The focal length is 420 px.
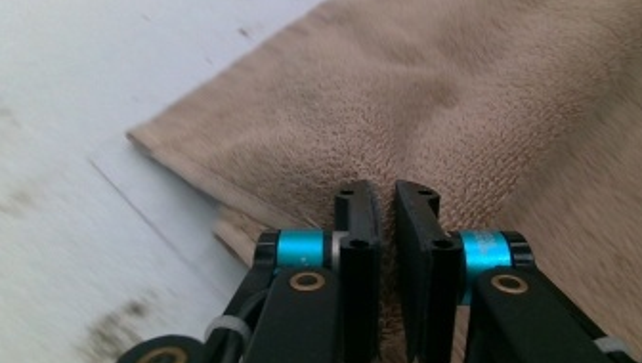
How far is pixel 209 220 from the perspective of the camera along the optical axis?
0.15m

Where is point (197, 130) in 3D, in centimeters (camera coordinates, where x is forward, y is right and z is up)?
(17.2, -5.0, 2.0)

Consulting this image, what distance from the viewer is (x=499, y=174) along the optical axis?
0.13 m

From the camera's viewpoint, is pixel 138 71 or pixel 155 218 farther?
pixel 138 71

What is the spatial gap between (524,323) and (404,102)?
11.7 cm

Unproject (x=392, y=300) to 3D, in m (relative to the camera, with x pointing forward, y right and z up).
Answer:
(0.095, 0.017, -0.028)

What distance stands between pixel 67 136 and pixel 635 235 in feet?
0.73

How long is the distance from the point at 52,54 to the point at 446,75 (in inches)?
7.52

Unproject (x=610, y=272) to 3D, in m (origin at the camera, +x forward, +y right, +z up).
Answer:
(0.131, 0.096, -0.030)

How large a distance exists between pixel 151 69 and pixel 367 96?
10.9 cm

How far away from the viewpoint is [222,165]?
0.15m

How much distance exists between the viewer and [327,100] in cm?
16.2

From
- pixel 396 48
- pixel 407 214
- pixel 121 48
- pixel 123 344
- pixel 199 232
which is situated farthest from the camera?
pixel 121 48

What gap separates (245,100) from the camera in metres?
0.18

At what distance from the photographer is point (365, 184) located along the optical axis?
11.3 centimetres

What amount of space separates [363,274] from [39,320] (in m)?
0.11

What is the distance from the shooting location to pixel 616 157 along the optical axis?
0.523 feet

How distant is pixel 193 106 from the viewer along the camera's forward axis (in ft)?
0.60

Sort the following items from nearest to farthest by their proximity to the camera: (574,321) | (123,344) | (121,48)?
(574,321) < (123,344) < (121,48)

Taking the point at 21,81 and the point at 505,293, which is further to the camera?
the point at 21,81

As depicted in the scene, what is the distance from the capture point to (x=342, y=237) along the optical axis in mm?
81

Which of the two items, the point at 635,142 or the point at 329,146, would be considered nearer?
the point at 329,146

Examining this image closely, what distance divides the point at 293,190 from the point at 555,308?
0.270 ft
